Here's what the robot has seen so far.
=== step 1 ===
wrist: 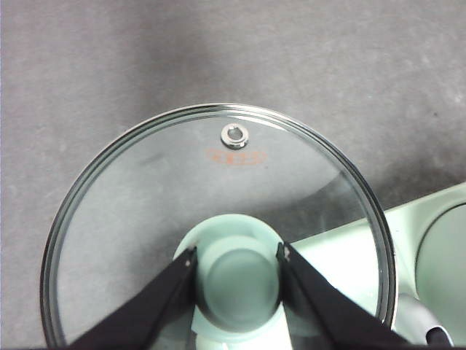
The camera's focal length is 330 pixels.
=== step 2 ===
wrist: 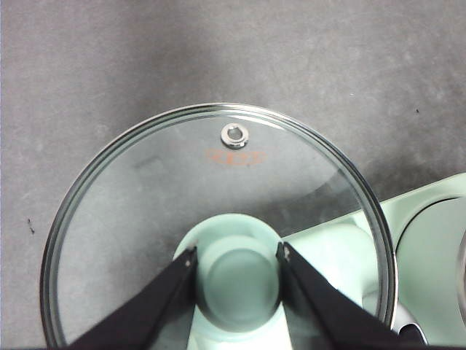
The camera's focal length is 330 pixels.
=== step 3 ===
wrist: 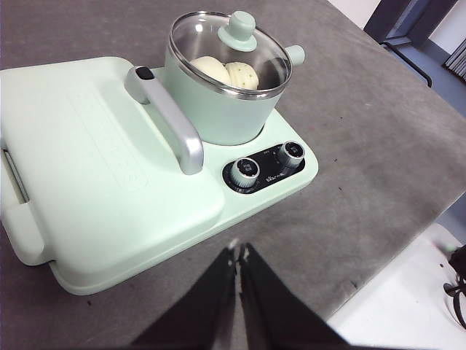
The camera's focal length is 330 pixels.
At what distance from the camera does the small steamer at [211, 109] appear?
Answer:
15.1in
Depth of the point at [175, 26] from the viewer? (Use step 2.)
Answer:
15.5in
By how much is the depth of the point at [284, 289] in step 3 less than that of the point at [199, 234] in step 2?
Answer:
1.1in
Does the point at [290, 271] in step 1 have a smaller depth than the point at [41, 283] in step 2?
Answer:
Yes
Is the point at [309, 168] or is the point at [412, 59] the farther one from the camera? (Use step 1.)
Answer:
The point at [412, 59]
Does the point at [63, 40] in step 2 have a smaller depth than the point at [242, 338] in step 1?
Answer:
No
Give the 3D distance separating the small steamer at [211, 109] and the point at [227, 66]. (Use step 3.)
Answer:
2.9in
